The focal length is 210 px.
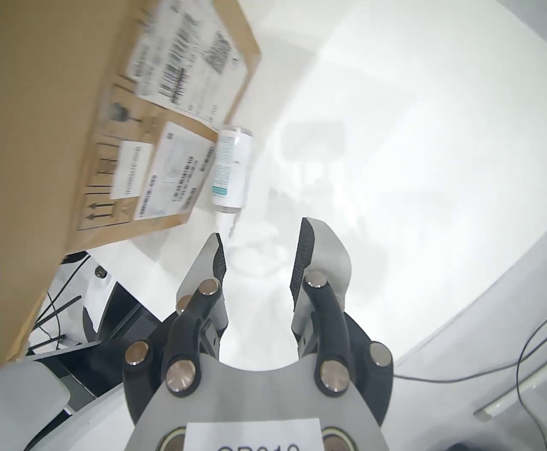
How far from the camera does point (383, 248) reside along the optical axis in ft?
0.794

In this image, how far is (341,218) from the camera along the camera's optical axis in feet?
0.811

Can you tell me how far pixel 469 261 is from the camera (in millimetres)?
220

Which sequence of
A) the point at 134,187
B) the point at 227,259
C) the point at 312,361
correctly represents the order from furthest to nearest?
1. the point at 227,259
2. the point at 134,187
3. the point at 312,361

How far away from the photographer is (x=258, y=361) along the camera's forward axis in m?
0.327

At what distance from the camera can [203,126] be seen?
0.695 feet

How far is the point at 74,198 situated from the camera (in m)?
0.134

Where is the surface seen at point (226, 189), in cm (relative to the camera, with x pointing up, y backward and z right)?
(4.5, -25.4, -5.5)

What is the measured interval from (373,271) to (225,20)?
0.291m

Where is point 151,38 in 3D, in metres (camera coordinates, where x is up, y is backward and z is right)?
(0.115, -0.114, -0.072)

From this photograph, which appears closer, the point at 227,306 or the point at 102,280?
the point at 227,306

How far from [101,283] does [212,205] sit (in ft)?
2.410

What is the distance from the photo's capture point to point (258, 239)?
0.282 meters

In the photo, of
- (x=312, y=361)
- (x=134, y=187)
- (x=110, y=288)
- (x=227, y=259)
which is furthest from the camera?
(x=110, y=288)

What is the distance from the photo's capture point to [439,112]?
0.198m

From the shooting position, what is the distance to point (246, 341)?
1.066 ft

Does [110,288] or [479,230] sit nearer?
[479,230]

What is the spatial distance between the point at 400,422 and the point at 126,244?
1345 mm

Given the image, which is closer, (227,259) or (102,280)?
(227,259)

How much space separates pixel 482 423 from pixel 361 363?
1.513 m

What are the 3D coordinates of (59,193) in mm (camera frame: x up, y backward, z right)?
(22, -121, -132)

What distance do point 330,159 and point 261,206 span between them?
10.2cm

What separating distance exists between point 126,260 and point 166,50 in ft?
1.121
